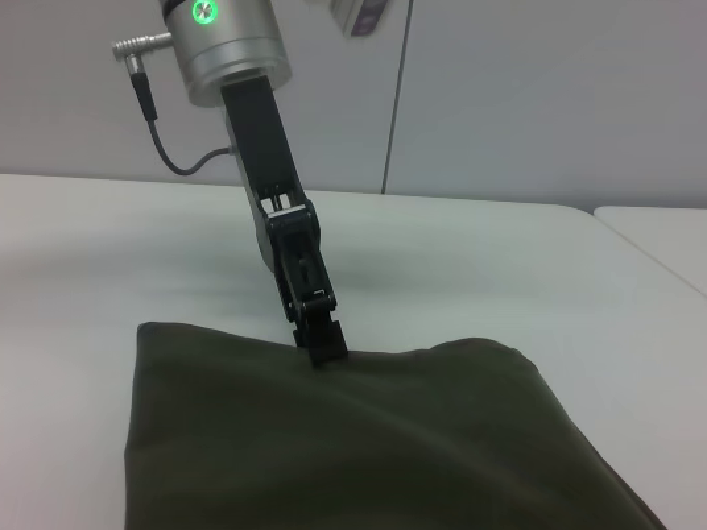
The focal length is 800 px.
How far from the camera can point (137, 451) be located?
35.3 centimetres

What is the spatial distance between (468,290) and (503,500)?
0.831 ft

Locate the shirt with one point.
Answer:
(355, 484)

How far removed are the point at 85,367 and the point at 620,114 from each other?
58.8cm

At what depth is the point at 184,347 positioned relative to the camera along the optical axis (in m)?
0.433

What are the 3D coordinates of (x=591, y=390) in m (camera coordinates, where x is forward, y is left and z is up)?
(0.465, -0.138, -0.073)

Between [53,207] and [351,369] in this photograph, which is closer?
[351,369]

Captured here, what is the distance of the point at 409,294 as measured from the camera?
55.9 cm

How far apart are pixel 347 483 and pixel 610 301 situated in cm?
32.3

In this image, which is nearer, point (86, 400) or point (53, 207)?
point (86, 400)

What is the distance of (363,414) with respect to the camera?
0.392 m

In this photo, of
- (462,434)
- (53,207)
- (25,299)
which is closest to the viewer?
(462,434)

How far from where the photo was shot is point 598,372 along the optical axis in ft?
1.598

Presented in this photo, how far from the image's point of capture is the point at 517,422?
0.405 m

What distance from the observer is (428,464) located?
0.359 m

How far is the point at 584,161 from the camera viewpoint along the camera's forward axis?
2.656ft

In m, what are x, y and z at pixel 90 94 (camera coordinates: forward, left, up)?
(0.664, 0.217, 0.141)

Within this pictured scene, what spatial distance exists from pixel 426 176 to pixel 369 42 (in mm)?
141
